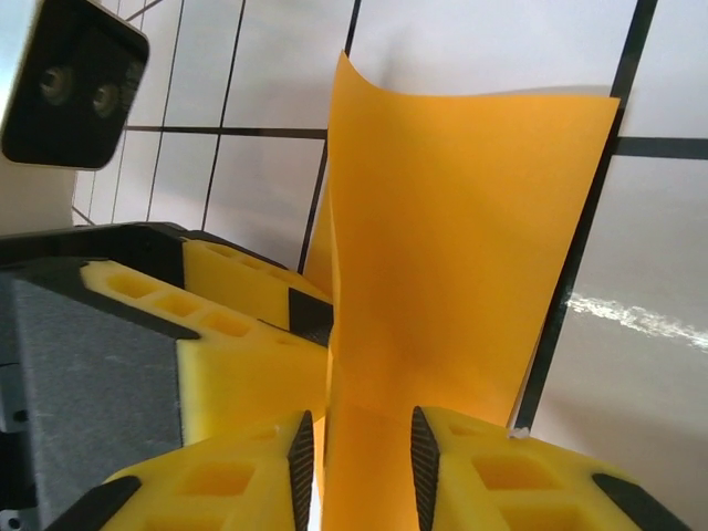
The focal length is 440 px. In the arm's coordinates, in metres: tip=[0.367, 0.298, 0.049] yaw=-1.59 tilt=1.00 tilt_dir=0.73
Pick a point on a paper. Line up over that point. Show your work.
Paper: at (465, 243)
Spot straight below the gripper: (457, 415)
Gap right in the picture ≈ 0.007 m
Gap up in the picture ≈ 0.044 m
Picture right, in the arm's axes = (cos(yaw), sin(yaw)) = (cos(-1.59), sin(-1.59)) = (-0.019, -1.000)
Picture up, in the arm's axes = (-sin(yaw), cos(yaw)) = (1.000, -0.019)
Move = gap right × picture right + gap up × picture up = 0.007 × (-0.019, -1.000) + 0.044 × (1.000, -0.019) = (0.044, -0.008) m
New position = tip + move = (0.367, 0.298) + (0.044, -0.008) = (0.411, 0.290) m
Distance to move = √(0.044² + (-0.008)²) = 0.045 m
Lined up before moving (within 0.02 m)? 0.045 ≥ 0.02, so no
